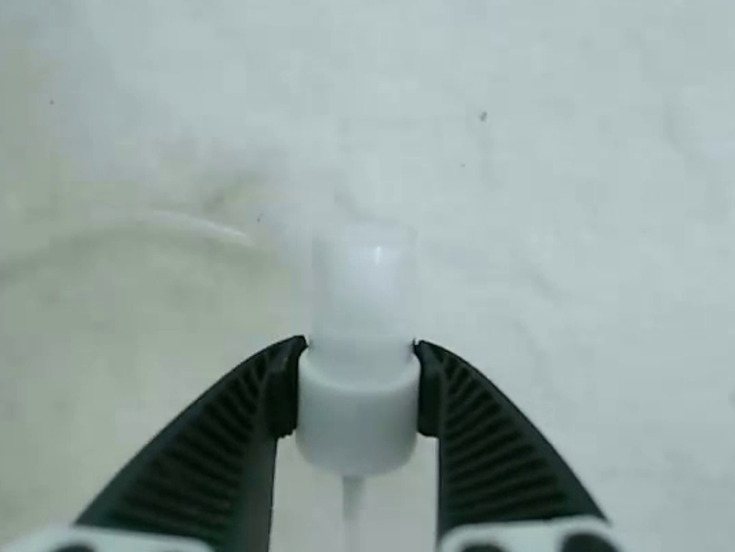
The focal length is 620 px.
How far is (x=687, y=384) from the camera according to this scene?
0.17 meters

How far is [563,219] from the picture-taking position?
0.514 ft

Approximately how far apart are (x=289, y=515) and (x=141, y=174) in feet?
0.37

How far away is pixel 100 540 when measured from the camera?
0.244ft

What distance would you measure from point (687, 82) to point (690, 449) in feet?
0.34

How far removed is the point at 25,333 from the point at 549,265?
0.15 m

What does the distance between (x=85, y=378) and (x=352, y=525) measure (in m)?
0.09

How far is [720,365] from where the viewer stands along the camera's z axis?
0.555ft

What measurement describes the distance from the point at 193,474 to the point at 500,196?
0.10 metres

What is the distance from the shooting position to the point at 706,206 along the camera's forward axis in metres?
0.15

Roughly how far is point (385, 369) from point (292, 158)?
0.207 ft

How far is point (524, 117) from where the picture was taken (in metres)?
0.15

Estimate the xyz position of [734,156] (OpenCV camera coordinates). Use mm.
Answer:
(88, -29, 149)

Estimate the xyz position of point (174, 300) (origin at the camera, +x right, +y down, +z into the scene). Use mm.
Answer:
(-54, 7, 172)

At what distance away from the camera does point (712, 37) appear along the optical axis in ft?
0.46

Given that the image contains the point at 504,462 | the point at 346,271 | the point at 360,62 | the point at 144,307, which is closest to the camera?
the point at 504,462

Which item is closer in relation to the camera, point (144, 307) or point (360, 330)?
point (360, 330)

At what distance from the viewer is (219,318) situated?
0.17 meters

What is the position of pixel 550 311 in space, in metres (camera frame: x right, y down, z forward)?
(0.049, 0.010, 0.166)

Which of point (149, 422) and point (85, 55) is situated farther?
point (149, 422)

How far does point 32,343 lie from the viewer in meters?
0.18

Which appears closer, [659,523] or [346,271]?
[346,271]

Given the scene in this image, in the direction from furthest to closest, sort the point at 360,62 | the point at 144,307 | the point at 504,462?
1. the point at 144,307
2. the point at 360,62
3. the point at 504,462
